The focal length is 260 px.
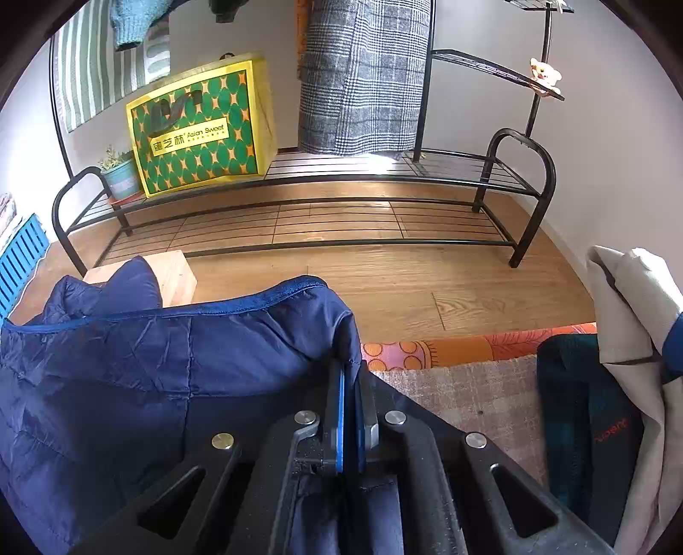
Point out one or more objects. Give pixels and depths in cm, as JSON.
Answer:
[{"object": "wooden floor", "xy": [427, 294], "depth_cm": 59.0}]

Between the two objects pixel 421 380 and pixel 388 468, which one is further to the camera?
pixel 421 380

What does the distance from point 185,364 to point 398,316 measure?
1.542ft

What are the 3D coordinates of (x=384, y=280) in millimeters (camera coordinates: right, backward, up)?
(99, -615, 29)

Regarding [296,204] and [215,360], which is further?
[296,204]

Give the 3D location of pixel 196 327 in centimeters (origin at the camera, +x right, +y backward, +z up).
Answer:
(-8.9, -14.3, -2.1)

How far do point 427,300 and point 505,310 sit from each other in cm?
21.2

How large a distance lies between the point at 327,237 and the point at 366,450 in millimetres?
672

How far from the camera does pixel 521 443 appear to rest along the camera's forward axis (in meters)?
0.111

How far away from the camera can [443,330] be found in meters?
0.530

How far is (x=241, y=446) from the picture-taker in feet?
0.207

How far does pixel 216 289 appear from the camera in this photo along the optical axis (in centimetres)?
58.1

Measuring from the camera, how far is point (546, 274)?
0.650 meters

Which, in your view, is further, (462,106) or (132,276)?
(462,106)

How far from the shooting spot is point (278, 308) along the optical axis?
0.140 m

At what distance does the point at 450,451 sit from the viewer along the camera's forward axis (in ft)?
0.209

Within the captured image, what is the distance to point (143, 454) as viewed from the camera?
97 millimetres

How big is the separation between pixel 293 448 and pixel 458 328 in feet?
1.780
